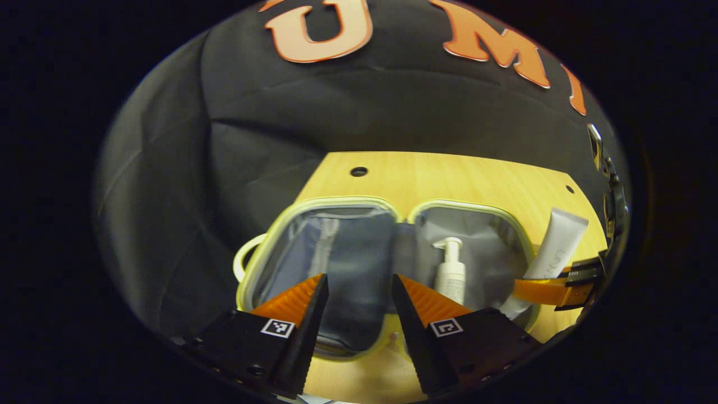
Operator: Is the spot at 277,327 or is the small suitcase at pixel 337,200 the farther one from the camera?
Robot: The small suitcase at pixel 337,200
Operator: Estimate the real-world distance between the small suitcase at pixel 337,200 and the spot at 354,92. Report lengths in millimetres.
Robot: 368 millimetres
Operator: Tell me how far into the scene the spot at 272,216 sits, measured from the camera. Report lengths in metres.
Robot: 0.728 metres
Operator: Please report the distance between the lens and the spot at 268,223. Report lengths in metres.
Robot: 0.735 metres
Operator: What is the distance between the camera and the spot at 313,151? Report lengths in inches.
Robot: 25.3 inches
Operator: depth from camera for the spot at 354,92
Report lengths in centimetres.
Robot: 41.4 centimetres
